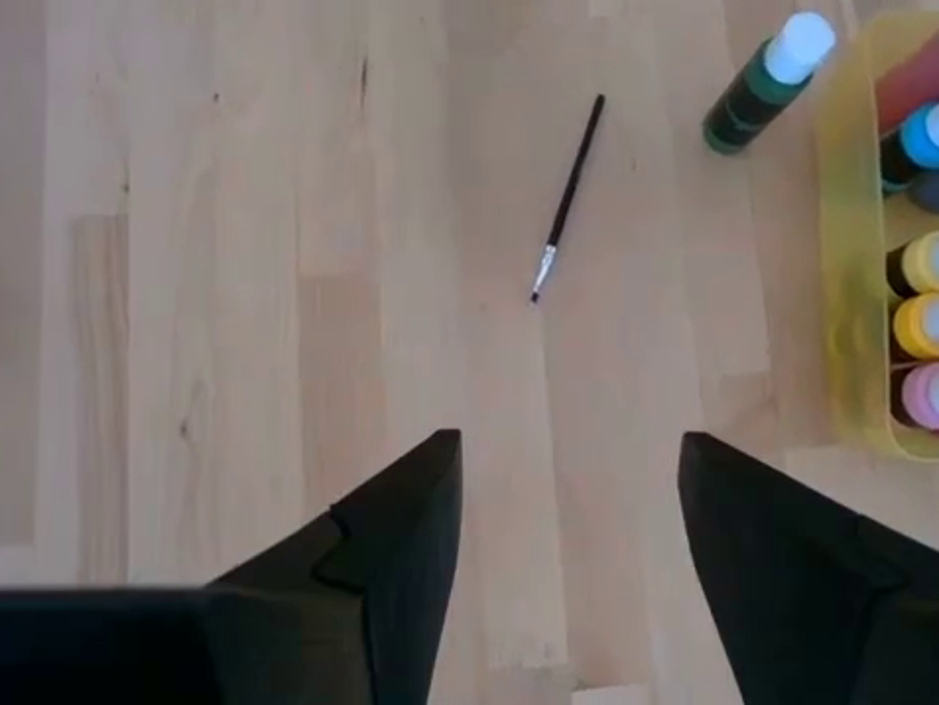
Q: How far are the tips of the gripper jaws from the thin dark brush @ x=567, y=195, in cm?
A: 30.6 centimeters
